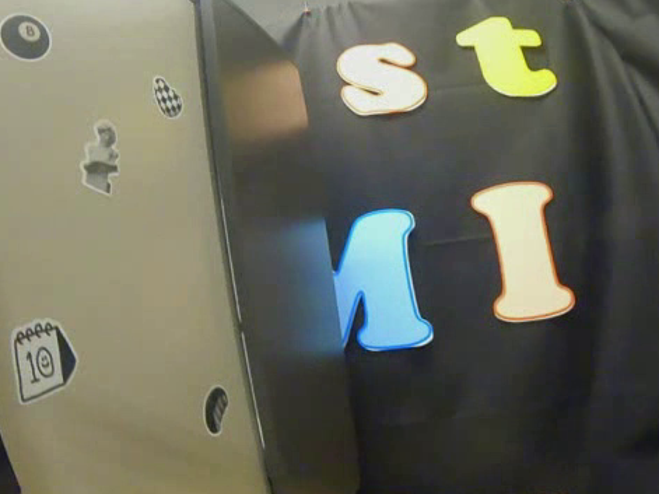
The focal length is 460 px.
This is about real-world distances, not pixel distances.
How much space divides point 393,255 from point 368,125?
0.36 m

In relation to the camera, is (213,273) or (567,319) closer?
(213,273)

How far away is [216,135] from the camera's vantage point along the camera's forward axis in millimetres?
456

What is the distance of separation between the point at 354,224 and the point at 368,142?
0.746 ft

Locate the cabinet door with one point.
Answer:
(60, 314)

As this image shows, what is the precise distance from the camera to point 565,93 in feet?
3.01

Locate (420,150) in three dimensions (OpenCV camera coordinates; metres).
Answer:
(0.200, -0.251, 0.971)

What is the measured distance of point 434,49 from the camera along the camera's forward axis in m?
1.03

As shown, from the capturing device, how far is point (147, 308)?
12.16 inches

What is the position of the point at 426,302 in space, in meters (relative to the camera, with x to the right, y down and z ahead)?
(0.197, 0.124, 0.890)

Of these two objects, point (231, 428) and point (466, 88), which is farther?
point (466, 88)

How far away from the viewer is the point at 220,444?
0.35 metres

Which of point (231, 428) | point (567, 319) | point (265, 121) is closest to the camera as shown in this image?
point (231, 428)

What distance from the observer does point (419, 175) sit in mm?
957

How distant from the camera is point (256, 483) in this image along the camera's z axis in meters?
0.39

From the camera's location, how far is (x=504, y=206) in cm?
89.9

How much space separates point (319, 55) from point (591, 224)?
80.3 centimetres

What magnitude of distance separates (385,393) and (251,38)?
781 mm
